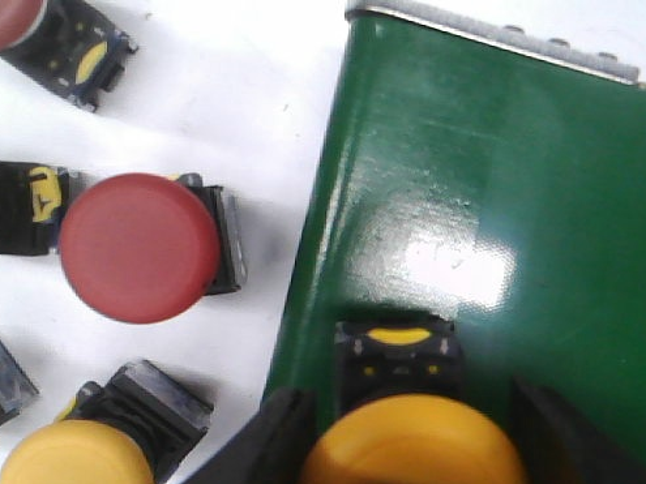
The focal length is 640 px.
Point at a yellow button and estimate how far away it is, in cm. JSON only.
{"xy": [76, 479], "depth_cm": 16.3}
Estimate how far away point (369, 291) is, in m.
0.17
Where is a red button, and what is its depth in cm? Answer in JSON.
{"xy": [140, 244], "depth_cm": 16.2}
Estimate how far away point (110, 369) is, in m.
0.23
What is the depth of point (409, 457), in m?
0.10
